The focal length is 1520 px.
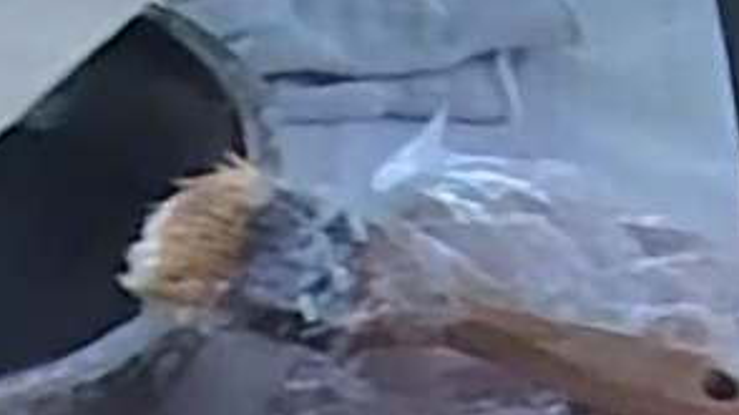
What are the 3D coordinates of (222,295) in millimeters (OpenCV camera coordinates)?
(-38, 23, 391)

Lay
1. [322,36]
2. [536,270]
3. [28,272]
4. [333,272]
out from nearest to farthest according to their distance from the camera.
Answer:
1. [333,272]
2. [536,270]
3. [28,272]
4. [322,36]

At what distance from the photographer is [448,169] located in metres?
0.509

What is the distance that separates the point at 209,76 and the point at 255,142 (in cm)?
4.8

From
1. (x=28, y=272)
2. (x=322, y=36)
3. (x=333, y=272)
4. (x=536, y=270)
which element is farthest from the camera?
(x=322, y=36)

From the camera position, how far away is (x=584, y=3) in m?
0.672

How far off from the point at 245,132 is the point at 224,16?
155 millimetres

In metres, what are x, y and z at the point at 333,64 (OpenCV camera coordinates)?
(-0.015, -0.058, 0.616)

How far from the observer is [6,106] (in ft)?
1.494

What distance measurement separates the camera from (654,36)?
0.686 m

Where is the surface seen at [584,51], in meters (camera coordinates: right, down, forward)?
(0.089, -0.065, 0.638)

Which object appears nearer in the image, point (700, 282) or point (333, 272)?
point (333, 272)

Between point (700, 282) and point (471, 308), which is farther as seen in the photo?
point (700, 282)

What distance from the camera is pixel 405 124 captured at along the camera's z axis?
613 mm

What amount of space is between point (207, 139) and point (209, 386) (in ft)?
0.298

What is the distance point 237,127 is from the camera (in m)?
0.481

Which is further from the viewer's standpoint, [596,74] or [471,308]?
[596,74]

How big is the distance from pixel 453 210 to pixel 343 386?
0.081 metres

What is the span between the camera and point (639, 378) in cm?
39.7

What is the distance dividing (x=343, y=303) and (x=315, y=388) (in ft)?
0.120

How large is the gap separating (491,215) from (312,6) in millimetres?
186

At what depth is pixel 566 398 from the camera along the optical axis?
40.4 cm

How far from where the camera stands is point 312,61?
614 mm
